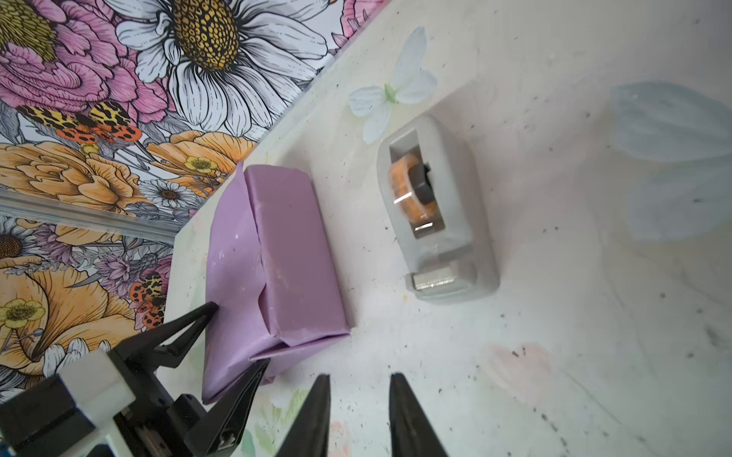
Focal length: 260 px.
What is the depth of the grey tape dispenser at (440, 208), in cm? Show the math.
Physical span ≈ 6.3 cm
Edge pixels: (391, 221), (481, 198)
Span in pixels = √((481 − 391)² + (221 − 198)²) = 93 px
Distance = focal length × physical span ÷ span in pixels = 260 × 6.3 ÷ 93 = 17.6 cm
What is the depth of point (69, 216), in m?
0.647
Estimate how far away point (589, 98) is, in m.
0.154
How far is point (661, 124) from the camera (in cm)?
13.2
